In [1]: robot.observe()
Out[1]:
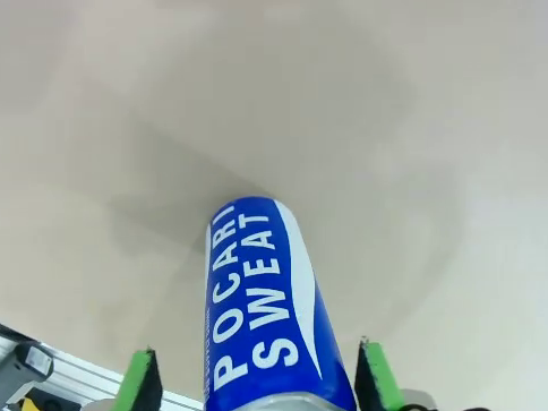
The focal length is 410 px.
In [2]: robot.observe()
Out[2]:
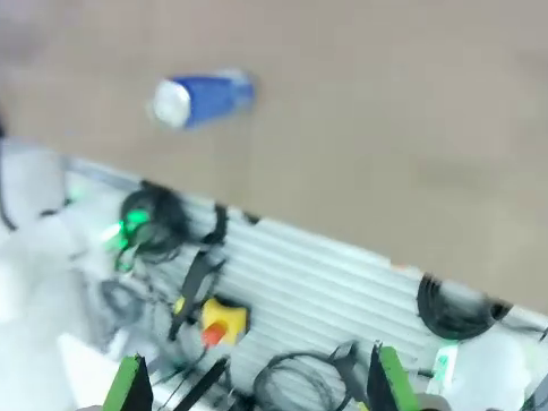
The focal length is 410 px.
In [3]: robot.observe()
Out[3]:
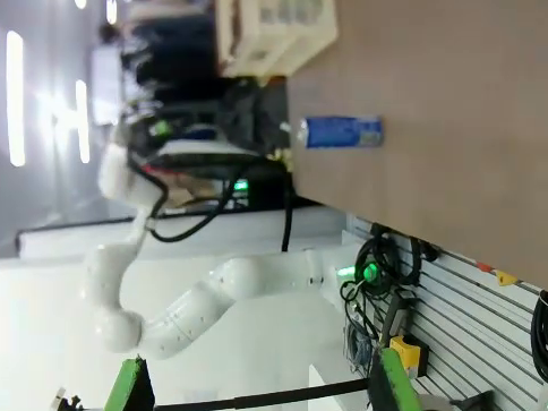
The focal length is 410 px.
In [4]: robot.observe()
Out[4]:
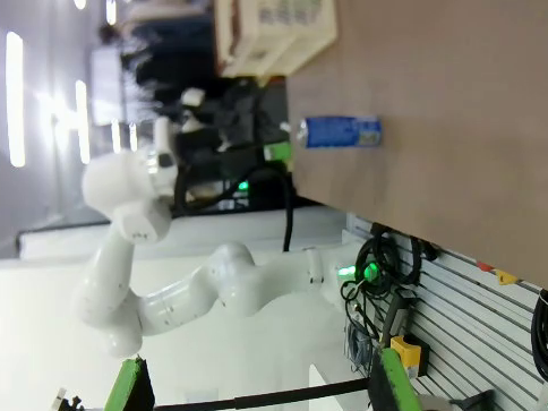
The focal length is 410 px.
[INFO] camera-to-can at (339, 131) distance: 24.5 inches
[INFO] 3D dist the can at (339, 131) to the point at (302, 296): 53.3 inches
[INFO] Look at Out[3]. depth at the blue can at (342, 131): 24.6 inches
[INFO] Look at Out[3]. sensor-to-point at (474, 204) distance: 17.2 inches
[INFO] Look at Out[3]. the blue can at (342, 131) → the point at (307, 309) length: 54.6 inches
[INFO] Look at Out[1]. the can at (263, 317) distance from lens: 4.8 inches
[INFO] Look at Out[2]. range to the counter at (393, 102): 16.2 inches
